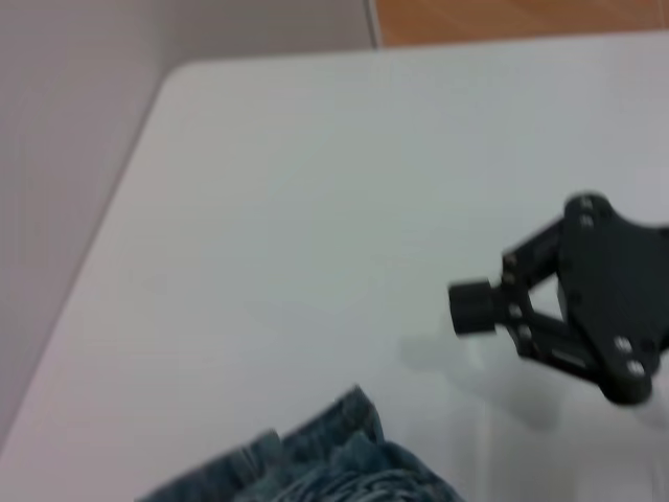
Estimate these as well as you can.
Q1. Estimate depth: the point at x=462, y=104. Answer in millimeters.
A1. 476 millimeters

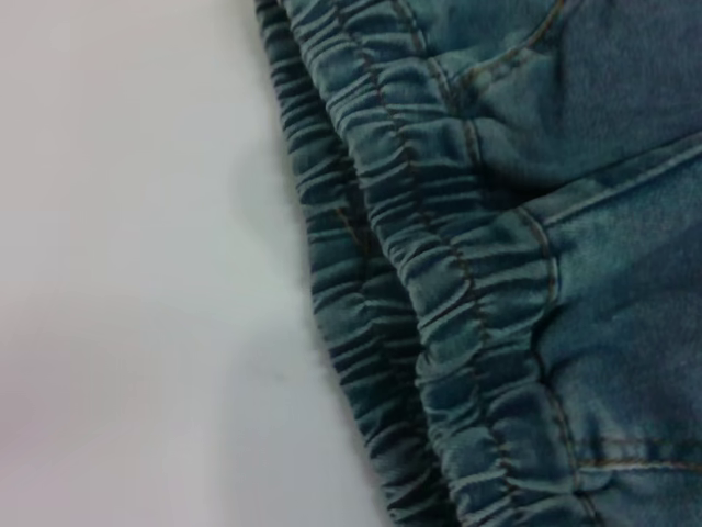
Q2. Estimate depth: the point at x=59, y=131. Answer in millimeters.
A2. 237 millimeters

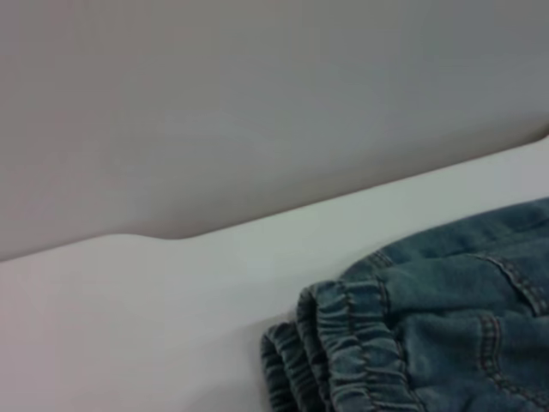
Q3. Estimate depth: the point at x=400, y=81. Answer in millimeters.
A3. 377 millimeters

